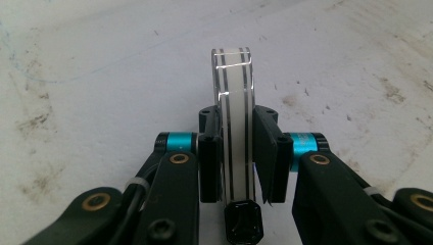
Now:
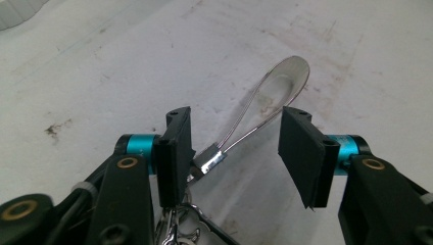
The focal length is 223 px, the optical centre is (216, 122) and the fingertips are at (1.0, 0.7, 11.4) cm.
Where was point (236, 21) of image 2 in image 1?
[371, 23]
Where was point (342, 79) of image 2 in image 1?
out of view
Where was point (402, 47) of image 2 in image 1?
out of view
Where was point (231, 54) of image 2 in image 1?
[364, 47]
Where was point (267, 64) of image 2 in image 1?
[396, 62]
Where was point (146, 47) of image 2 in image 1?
[295, 25]
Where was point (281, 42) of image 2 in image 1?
[412, 48]
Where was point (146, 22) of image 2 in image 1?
[296, 8]
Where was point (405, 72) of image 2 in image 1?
out of view
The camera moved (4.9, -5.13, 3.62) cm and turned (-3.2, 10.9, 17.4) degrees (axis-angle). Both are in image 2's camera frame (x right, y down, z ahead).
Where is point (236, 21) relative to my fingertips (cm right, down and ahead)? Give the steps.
Match in image 1: (371, 23)
Lens distortion: small
With the camera's turn undone = (371, 23) rotated by (3.2, -10.9, -17.4) degrees = (284, -16)
Disparity in x = 284 - 236 = 48 px
Pixels from centre = 284 - 216 = 68 px
Depth = (focal length * move right - pixels from centre * move ahead) / disparity = (223 * 4.9 - 68 * 3.62) / 48 = (1092.7 - 246.16) / 48 = 846.54 / 48 = 17.6 cm
Right of the camera = (x - centre x) * depth / focal length = (236 - 216) * 17.6 / 223 = 1.6 cm
Down from the camera = (y - centre y) * depth / focal length = (21 - 122) * 17.6 / 223 = -8.0 cm
Offset = (right, down, depth) - fingertips = (1.6, -8.0, 17.6) - (1.0, 0.7, 11.4) = (0.6, -8.7, 6.2) cm
Between the fingers? no
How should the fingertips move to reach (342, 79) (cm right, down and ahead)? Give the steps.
Match in image 1: out of view, so can't triangulate
Estimated depth ≈ 15.1 cm
Right of the camera = (x - centre x) * depth / focal length = (342 - 216) * 15.1 / 223 = 8.5 cm
Down from the camera = (y - centre y) * depth / focal length = (79 - 122) * 15.1 / 223 = -2.9 cm
Offset = (right, down, depth) - fingertips = (8.5, -2.9, 15.1) - (1.0, 0.7, 11.4) = (7.5, -3.6, 3.7) cm
Between the fingers? no
